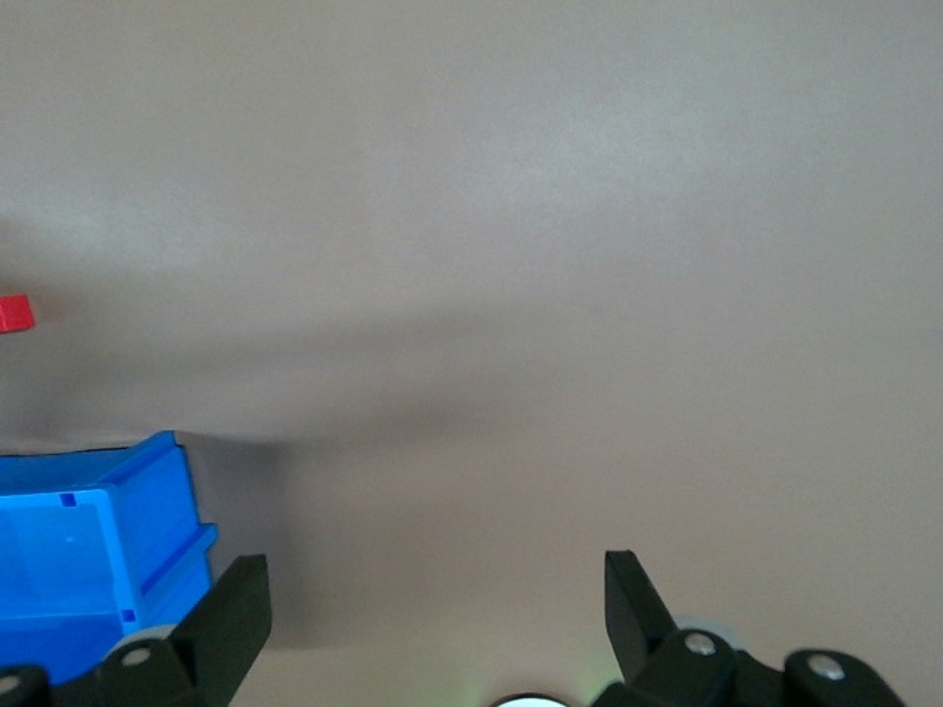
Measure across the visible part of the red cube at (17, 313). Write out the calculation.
Actual span ~ 4.3 cm
Endpoints: (17, 293), (17, 332)
Apparent span = 332 - 293 = 39 px
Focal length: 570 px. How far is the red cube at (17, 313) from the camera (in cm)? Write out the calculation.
Depth = focal length * actual span / apparent span = 570 * 4.3 / 39 = 62.8 cm
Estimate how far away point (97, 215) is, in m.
0.584
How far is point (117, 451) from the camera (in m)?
0.616
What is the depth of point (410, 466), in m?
0.626
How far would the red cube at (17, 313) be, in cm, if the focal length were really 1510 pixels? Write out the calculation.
Depth = focal length * actual span / apparent span = 1510 * 4.3 / 39 = 166.5 cm
